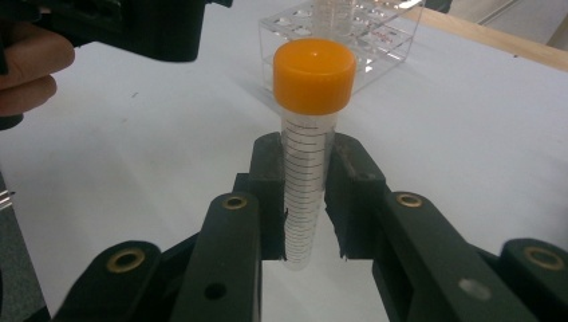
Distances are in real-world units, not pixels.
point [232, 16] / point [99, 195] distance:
324 mm
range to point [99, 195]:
232 mm
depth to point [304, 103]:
70 mm
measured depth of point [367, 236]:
81 mm
